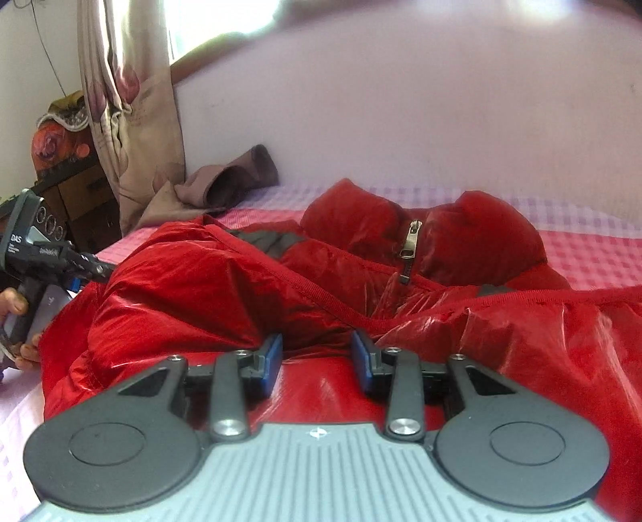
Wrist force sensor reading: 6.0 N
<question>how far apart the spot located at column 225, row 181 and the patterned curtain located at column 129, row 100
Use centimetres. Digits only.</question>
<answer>47.3</answer>
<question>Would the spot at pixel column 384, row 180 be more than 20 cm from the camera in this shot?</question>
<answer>yes</answer>
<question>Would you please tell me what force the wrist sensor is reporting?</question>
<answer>6.0 N</answer>
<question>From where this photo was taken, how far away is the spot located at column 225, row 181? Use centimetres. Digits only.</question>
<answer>55.9</answer>
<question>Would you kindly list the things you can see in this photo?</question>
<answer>I can see a red jacket, a checked bed cover, a brown cloth, a curtain, a window, a pale wall, dark wooden furniture, a hand with a second black device, and the gripper.</answer>
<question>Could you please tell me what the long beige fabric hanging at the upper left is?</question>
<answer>It is a curtain hanging beside the window.</answer>
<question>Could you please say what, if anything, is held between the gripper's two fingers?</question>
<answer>Nothing appears to be held between them.</answer>
